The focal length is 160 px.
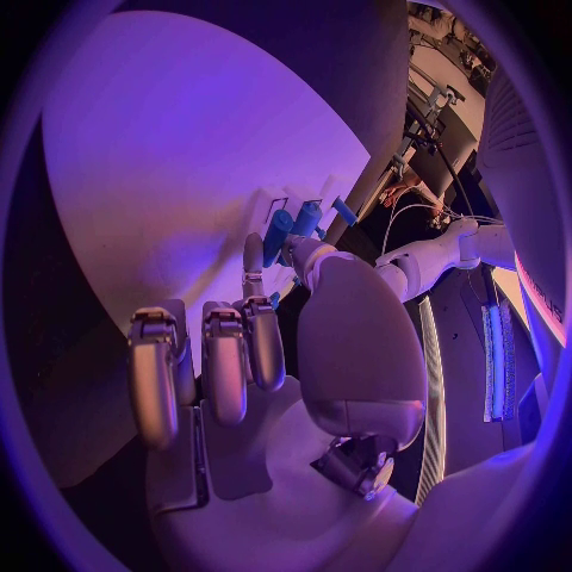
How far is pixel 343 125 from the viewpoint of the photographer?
4.74 inches

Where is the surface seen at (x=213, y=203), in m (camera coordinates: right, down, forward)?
(-0.038, -0.037, 0.082)

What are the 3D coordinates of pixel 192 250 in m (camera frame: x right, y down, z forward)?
(-0.056, -0.017, 0.091)

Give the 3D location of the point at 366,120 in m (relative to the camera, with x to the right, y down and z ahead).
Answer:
(0.109, -0.169, 0.147)

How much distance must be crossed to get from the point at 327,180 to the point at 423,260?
1.052 feet

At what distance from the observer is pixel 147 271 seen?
7.0 centimetres

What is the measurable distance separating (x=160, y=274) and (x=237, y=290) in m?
0.109

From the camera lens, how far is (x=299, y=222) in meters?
0.135

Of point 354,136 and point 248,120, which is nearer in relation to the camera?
point 248,120

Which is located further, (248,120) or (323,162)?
(323,162)

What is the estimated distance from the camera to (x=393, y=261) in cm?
34.6

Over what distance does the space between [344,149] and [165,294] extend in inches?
8.33

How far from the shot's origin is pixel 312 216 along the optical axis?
13.1 centimetres

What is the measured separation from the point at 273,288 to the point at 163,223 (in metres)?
0.268

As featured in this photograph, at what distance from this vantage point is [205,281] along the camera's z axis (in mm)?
124

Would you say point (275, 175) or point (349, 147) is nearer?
point (275, 175)

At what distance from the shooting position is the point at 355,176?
25.1cm

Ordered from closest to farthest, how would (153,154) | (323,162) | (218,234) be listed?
(153,154)
(218,234)
(323,162)

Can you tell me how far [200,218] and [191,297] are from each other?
0.061 meters

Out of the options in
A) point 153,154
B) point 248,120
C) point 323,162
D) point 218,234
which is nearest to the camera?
point 153,154

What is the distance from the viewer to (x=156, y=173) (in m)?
0.047

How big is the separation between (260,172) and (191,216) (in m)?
0.048

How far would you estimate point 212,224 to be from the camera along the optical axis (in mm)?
92
